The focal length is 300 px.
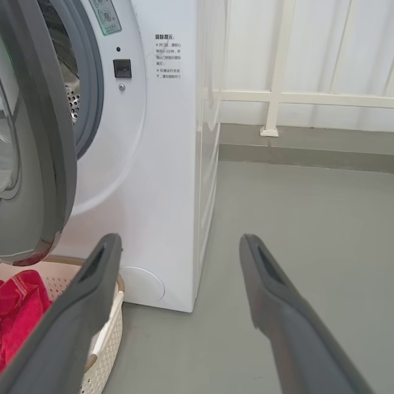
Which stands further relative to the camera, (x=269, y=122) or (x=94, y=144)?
(x=269, y=122)

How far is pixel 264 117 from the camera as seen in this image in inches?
47.83

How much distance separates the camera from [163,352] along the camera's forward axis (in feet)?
1.690

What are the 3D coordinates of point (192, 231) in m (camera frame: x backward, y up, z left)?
(-0.449, -0.052, 0.008)

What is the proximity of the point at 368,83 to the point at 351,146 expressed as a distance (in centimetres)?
23.8

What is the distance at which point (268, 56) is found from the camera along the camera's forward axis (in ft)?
3.575

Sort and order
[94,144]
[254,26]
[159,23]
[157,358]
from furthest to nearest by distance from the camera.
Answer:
[254,26], [157,358], [94,144], [159,23]

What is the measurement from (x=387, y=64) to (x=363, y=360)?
1013mm

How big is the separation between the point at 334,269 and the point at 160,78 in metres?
0.565

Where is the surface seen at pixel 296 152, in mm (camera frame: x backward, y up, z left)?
(-1116, 160, -356)

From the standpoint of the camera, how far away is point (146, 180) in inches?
16.25

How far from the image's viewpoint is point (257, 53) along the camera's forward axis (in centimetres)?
108.7

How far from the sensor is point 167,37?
0.315 meters

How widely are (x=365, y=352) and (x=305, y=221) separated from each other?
0.361 metres

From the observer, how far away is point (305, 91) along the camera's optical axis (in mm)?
1161

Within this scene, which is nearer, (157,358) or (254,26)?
(157,358)

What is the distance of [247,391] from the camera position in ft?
1.525

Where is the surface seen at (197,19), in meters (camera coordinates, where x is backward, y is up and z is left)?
(-0.305, 0.183, 0.000)

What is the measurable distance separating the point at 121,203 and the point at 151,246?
0.293 feet

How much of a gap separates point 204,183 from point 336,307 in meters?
0.360

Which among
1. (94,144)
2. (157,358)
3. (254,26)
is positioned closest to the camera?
(94,144)

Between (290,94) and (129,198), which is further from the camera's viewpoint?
(290,94)

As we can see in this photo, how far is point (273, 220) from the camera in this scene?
32.61 inches
